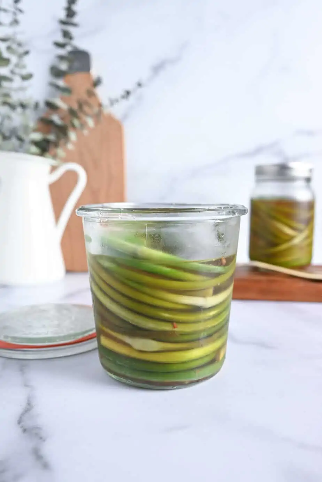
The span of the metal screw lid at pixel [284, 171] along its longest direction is 0.06 m.
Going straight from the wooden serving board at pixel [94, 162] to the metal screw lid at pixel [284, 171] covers 0.24 m.
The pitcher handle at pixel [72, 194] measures 0.04 m across.
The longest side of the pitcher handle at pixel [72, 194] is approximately 0.09 m.
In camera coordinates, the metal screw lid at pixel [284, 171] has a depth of 0.74 m.
